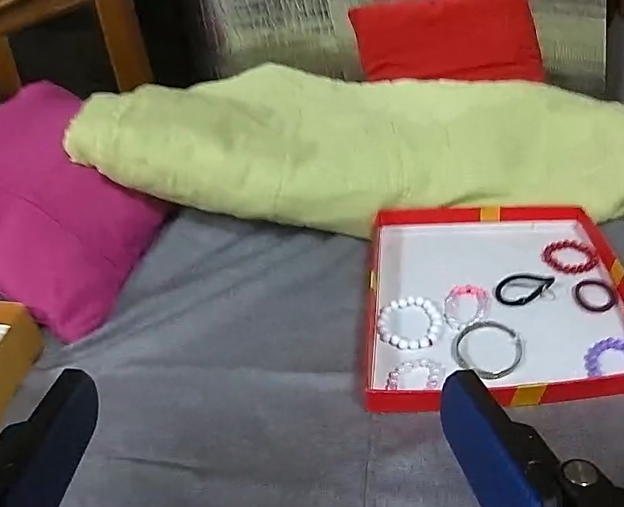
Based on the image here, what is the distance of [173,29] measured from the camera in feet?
3.416

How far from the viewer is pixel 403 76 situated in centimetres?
97.6

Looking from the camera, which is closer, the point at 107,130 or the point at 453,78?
the point at 107,130

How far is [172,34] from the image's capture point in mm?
1037

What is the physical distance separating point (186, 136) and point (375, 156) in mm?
234

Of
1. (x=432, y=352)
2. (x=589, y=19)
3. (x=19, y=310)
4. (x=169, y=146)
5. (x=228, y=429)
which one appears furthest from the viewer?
(x=589, y=19)

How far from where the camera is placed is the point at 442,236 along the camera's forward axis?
22.10 inches

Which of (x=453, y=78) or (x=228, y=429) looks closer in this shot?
(x=228, y=429)

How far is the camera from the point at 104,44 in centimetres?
89.2

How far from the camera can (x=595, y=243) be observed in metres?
0.487

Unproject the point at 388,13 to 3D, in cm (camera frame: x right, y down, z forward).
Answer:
(17.9, -52.9, 95.5)

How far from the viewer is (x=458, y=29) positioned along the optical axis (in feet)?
3.008

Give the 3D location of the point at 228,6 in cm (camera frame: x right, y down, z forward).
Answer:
(-18.8, -59.2, 102.0)

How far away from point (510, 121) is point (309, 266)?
349mm

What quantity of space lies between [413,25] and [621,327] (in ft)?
2.598

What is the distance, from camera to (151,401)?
16.52 inches

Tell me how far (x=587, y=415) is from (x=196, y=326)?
1.292ft

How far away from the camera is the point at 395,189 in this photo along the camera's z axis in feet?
1.831

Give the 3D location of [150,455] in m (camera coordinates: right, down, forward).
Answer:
(-0.136, 0.176, 0.368)

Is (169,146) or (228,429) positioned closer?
(228,429)

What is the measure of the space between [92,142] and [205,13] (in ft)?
2.107

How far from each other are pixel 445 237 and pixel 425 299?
0.364ft

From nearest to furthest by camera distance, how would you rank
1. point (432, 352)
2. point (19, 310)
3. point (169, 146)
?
1. point (432, 352)
2. point (19, 310)
3. point (169, 146)
